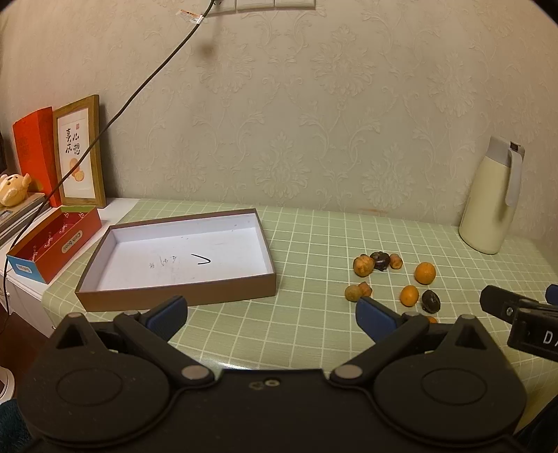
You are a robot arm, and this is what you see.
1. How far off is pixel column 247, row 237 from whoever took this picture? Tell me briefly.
From where the picture was taken, pixel column 247, row 237 is about 520 millimetres away.
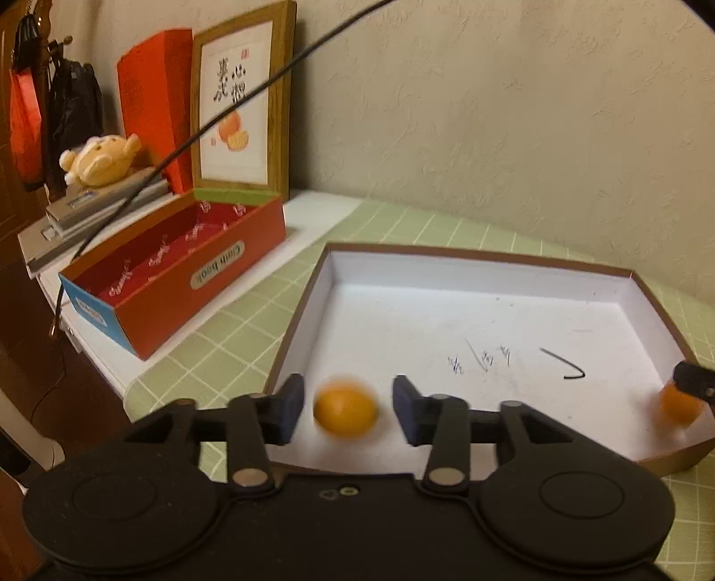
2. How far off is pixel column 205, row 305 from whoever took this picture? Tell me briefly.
From where the picture was taken, pixel column 205, row 305 is about 299 millimetres away.
